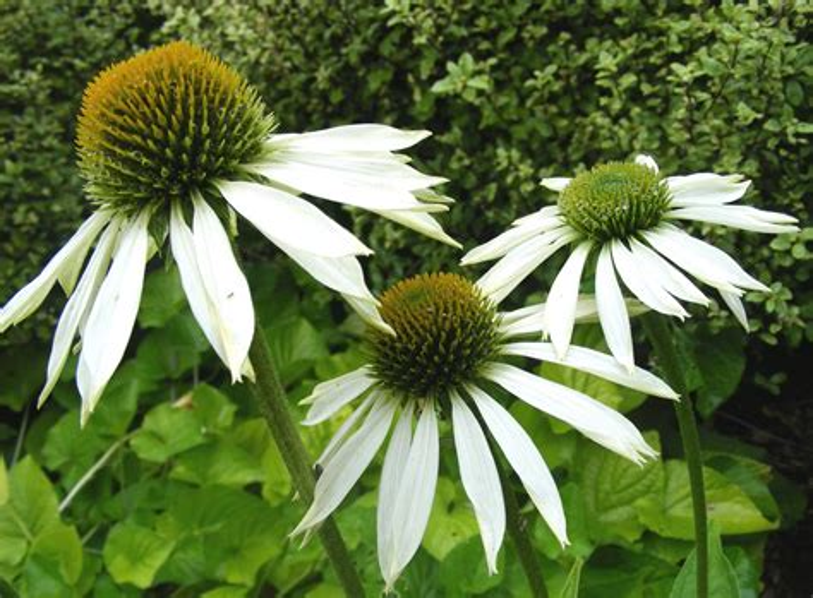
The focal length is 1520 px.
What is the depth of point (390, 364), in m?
0.33
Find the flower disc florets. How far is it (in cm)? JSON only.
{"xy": [167, 127], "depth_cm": 31.5}
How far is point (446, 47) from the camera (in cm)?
60.3
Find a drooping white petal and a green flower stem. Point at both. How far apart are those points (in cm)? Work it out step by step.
Drooping white petal: at (114, 314), depth ≈ 28.3 cm
Green flower stem: at (297, 454), depth ≈ 29.1 cm
Gap across the image ≈ 4.3 cm
Depth gap = 29.1 - 28.3 = 0.8 cm
Distance = √(gap across the image² + depth gap²) = √(4.3² + 0.8²) = 4.4 cm
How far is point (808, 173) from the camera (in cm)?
51.9
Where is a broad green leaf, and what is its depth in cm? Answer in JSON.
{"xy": [717, 501], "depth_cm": 50.4}
